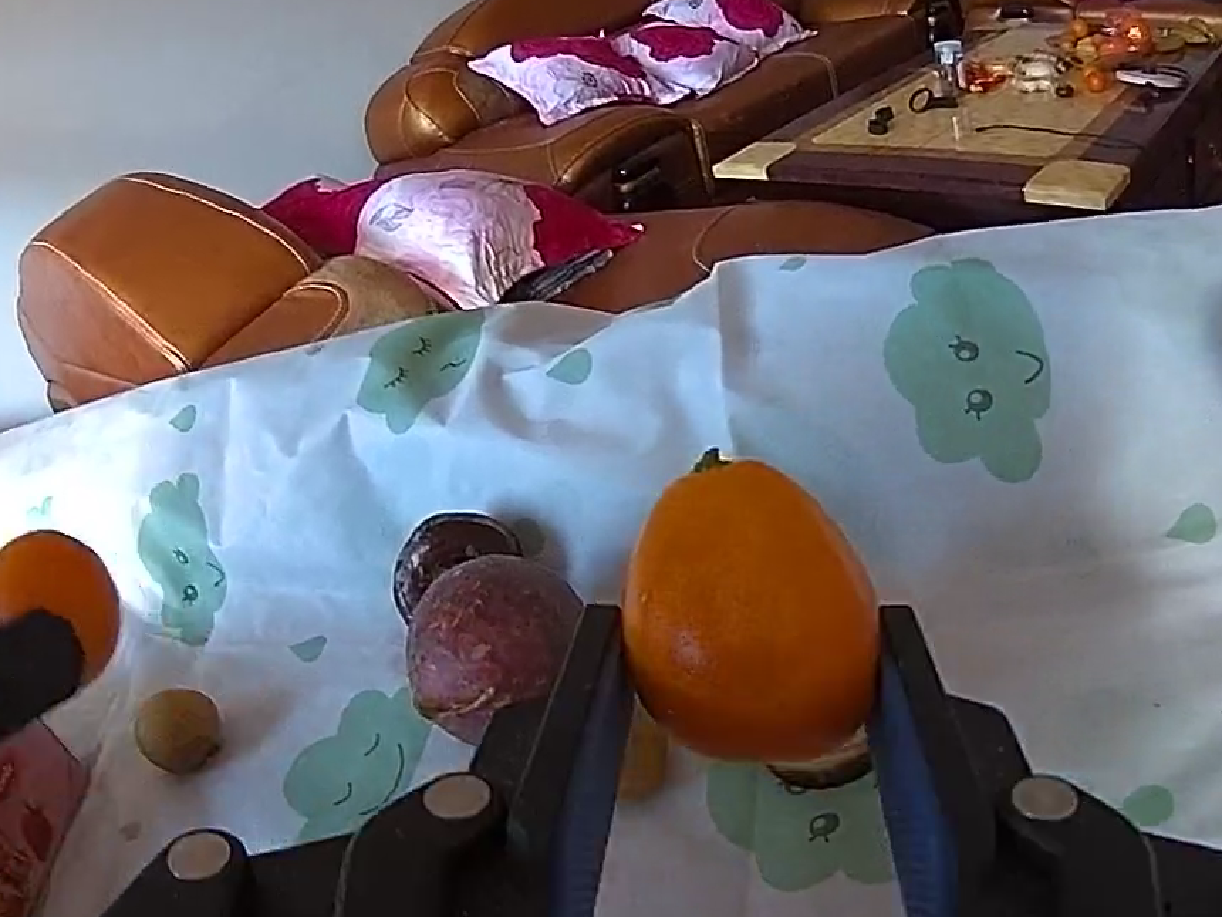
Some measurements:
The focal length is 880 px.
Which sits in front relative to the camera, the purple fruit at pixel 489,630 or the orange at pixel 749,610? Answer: I'd say the orange.
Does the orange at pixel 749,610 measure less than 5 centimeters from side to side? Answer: yes
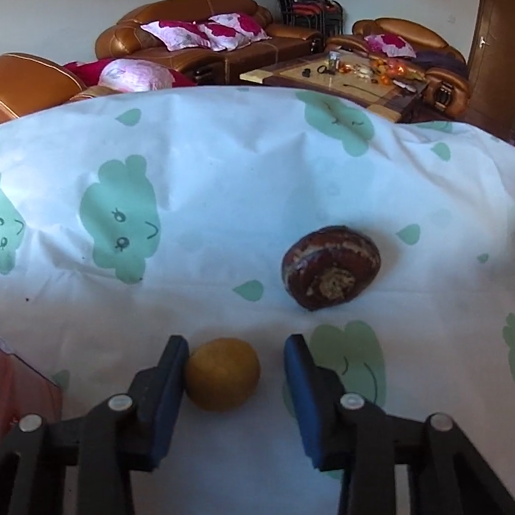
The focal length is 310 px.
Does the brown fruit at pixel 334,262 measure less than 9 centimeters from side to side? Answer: yes
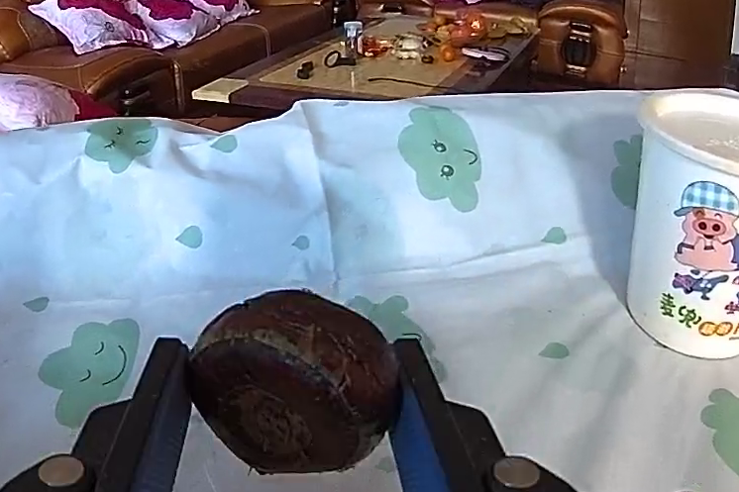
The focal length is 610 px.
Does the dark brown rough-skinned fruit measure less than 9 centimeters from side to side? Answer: yes
